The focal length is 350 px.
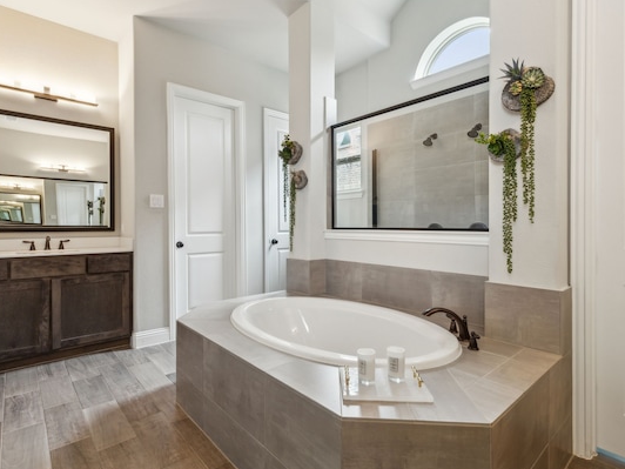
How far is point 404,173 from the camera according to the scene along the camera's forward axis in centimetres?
227

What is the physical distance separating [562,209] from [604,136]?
1.16 ft

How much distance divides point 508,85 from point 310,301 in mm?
1555

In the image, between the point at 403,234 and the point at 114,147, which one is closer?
the point at 403,234

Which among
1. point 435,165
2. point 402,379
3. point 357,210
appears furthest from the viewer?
point 357,210

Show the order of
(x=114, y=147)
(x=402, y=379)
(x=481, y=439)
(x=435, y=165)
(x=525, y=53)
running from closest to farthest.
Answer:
(x=481, y=439) < (x=402, y=379) < (x=525, y=53) < (x=435, y=165) < (x=114, y=147)

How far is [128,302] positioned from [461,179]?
2.70m

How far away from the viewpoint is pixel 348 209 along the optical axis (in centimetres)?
261

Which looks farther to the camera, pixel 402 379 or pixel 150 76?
pixel 150 76

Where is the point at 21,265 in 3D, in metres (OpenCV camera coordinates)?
(-2.07, 0.22, 2.42)

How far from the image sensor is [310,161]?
2.58m

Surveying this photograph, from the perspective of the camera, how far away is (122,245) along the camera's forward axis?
3.13 m

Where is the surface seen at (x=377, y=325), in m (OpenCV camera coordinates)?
(0.36, 0.49, 1.91)

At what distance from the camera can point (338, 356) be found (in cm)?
133

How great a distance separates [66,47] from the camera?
2.95 m

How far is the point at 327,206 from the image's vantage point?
8.81 feet

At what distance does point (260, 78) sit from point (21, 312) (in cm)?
296

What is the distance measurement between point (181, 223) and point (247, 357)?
2.11 metres

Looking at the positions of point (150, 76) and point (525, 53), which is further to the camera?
point (150, 76)

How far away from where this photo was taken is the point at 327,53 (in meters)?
2.67

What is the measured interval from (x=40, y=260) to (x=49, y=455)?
1.51 metres

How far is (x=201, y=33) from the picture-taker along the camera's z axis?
10.2 ft

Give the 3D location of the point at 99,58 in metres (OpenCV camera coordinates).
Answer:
(-1.95, -1.61, 3.10)
